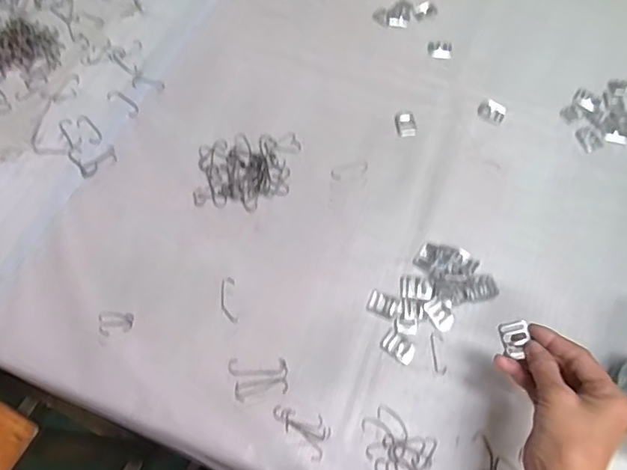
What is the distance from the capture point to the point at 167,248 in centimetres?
51.3

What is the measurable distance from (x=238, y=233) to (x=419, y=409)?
249 mm

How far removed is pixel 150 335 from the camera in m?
0.48

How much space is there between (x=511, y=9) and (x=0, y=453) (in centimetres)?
86.7

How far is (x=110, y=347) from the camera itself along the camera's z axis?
47.0 cm

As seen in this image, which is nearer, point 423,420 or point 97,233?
point 423,420

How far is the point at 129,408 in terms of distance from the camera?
452mm

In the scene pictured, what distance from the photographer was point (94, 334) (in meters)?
0.47

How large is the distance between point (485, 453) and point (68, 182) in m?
0.50

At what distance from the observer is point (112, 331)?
0.47m

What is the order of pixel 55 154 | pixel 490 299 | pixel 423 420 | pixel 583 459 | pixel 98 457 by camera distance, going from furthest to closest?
1. pixel 98 457
2. pixel 55 154
3. pixel 490 299
4. pixel 423 420
5. pixel 583 459

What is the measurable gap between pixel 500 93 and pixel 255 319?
0.41 meters

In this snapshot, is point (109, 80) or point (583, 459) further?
point (109, 80)

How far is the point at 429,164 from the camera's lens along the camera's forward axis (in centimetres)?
56.9

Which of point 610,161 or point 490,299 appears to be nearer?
point 490,299

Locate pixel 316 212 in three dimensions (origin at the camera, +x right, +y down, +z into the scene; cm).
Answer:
(0.3, -2.4, 53.9)

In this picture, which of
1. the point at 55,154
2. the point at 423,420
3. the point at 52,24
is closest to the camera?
the point at 423,420

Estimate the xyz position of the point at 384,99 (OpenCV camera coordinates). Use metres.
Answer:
(0.087, -0.167, 0.607)

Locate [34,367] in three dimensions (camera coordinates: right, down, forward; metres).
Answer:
(-0.261, 0.124, 0.462)

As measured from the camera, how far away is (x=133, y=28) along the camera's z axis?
0.66 m

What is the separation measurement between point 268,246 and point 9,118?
1.154 ft

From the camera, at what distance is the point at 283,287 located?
1.633 ft

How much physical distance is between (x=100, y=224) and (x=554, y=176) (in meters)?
0.51
